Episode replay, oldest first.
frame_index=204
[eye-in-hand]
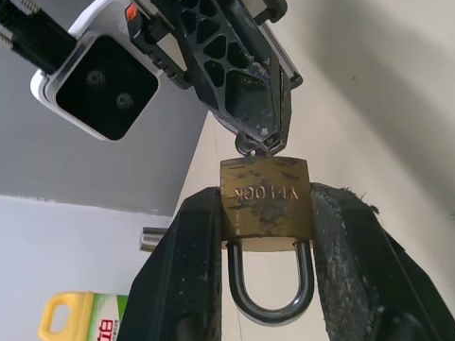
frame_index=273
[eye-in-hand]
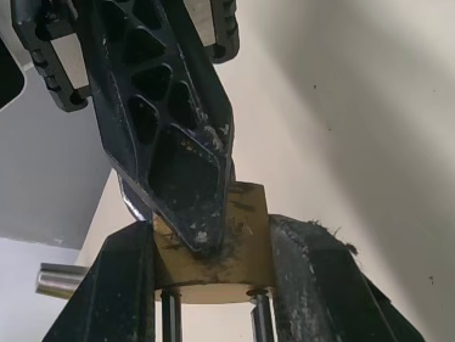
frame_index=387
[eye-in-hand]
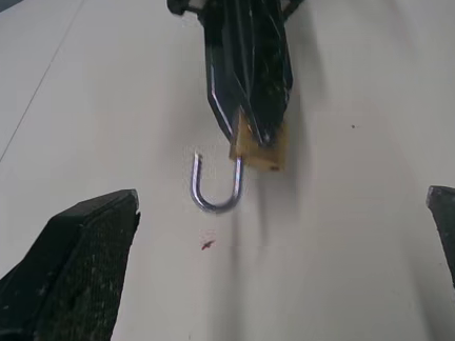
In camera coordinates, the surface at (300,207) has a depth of 7.0 inches.
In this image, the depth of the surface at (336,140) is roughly 7.5 inches.
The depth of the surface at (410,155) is 6.5 inches.
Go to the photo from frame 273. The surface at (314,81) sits 9.2 inches from the camera.
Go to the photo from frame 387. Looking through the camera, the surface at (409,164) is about 6.4 inches away.
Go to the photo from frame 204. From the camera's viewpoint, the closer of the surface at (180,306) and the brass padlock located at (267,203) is the surface at (180,306).
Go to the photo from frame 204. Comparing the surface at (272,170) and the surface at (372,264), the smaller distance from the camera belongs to the surface at (372,264).
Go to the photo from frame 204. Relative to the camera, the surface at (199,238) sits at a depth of 2.9 inches.
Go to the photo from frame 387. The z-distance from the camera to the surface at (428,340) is 5.0 inches.
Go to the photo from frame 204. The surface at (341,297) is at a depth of 2.8 inches.
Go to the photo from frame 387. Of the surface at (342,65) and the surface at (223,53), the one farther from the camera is the surface at (342,65).
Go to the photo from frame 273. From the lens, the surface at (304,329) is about 2.9 inches away.
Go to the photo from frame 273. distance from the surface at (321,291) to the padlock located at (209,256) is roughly 1.0 inches
